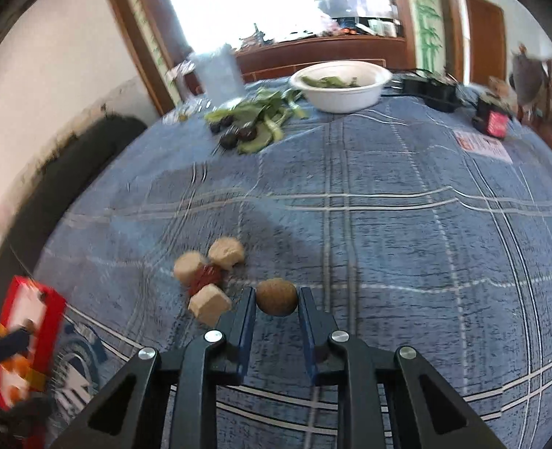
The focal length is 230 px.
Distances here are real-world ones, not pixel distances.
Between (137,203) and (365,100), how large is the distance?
32.9cm

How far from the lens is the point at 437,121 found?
22.6 cm

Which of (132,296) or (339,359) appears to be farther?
(132,296)

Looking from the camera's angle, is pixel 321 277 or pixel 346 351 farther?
pixel 321 277

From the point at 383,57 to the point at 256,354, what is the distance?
1.053 m

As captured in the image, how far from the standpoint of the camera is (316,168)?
0.206 meters

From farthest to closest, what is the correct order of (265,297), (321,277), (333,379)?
(321,277) > (265,297) > (333,379)

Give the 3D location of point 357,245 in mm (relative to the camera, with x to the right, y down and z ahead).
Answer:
(54, 14, 143)

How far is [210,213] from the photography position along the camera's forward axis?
0.200 meters

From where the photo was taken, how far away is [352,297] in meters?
0.119

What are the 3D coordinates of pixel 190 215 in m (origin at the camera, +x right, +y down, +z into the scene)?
(-0.082, -0.010, 0.207)

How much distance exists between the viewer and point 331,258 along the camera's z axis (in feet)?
0.452

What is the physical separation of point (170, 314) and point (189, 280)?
0.100ft

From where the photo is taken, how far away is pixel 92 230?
0.842ft

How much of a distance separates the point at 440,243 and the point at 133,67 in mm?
1861

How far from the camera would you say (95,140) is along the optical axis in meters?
0.833

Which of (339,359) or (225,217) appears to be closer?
(339,359)

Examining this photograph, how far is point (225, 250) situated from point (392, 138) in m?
0.212

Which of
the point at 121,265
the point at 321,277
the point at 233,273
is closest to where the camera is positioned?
the point at 321,277

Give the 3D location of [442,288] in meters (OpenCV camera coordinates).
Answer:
(0.102, 0.037, 0.106)

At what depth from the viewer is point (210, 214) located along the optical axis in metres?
0.198

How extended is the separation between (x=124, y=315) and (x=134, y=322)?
0.018 metres

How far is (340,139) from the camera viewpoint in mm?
229
